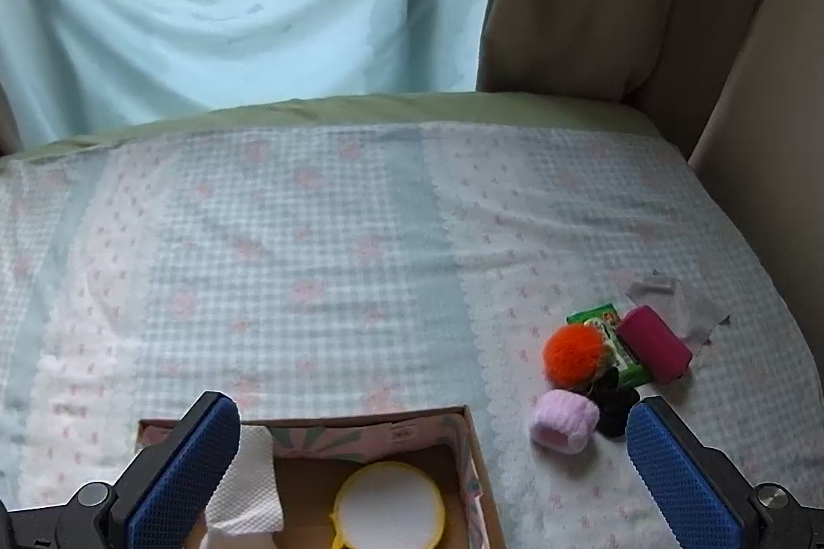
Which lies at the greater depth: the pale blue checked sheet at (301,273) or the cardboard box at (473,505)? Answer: Measured from the camera, the farther of the pale blue checked sheet at (301,273) and the cardboard box at (473,505) is the pale blue checked sheet.
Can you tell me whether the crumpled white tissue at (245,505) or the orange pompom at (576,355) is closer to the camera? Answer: Looking at the crumpled white tissue at (245,505) and the orange pompom at (576,355), what sits nearer the lens is the crumpled white tissue.
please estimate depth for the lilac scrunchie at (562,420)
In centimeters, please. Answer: The camera sees the lilac scrunchie at (562,420) at a depth of 44.6 cm.
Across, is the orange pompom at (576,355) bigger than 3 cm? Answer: yes
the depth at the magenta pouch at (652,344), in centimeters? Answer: In this image, the depth of the magenta pouch at (652,344) is roughly 52.5 cm.
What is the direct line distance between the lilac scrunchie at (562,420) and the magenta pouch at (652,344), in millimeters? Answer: From the lilac scrunchie at (562,420) to the magenta pouch at (652,344) it is 171 mm.
